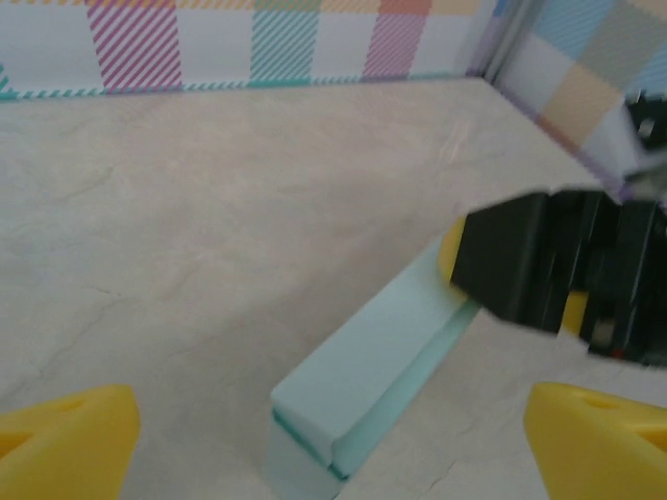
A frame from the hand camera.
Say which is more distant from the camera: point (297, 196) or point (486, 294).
Point (297, 196)
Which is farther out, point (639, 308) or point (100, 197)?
Point (100, 197)
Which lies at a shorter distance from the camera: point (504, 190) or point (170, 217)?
Point (170, 217)
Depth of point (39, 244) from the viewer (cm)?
31.2 cm
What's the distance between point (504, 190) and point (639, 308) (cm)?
34.2 cm
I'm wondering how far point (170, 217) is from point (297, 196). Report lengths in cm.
12.0 cm
